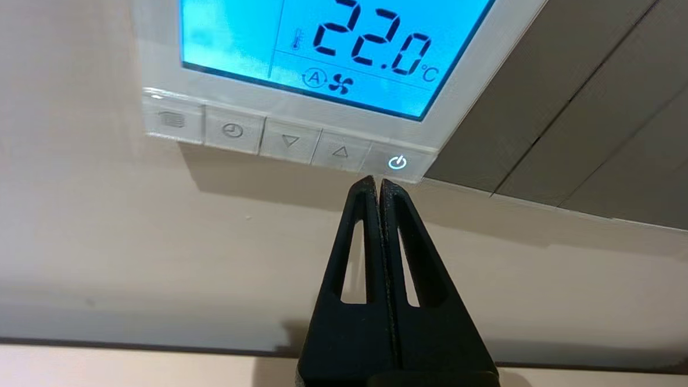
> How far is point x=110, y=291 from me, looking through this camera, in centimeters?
22.4 centimeters
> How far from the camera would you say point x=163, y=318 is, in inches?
10.1 inches
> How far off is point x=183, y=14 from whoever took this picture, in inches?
3.4 inches
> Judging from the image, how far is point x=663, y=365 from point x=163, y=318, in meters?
0.502 meters
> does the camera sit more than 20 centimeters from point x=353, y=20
nope
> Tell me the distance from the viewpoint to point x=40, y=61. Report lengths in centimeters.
11.1 centimeters
